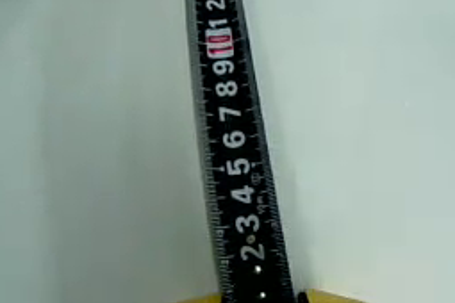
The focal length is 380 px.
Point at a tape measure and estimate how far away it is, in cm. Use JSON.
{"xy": [245, 220], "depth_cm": 11.7}
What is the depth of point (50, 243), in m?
0.143
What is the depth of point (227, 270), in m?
0.111
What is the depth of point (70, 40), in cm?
17.4
